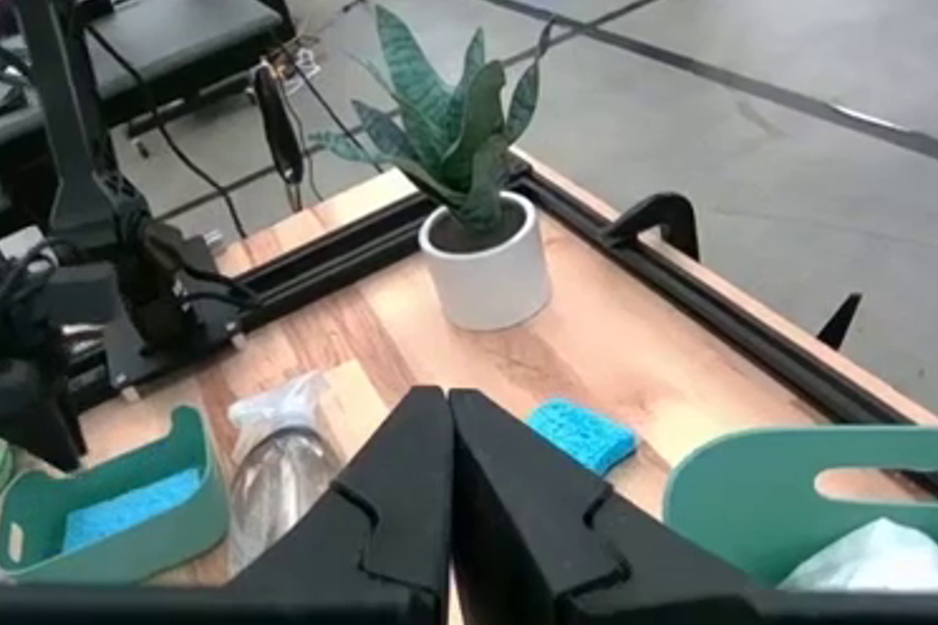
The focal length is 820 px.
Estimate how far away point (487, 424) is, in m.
0.091
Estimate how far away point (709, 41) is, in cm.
302.9
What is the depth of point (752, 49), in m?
2.888
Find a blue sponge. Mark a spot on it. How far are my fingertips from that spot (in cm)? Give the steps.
Where the fingertips would meet: pixel (450, 421), depth ≈ 10.9 cm
Blue sponge: pixel (591, 439), depth ≈ 52.0 cm
Forward = object depth - fingertip depth = 52.0 - 10.9 = 41.1 cm
Right of the fingertips ≈ 13.0 cm
Down from the fingertips ≈ 8.2 cm
Straight-line distance = sqrt(forward^2 + right^2 + down^2) = sqrt(41.1^2 + 13.0^2 + 8.2^2) = 43.9 cm
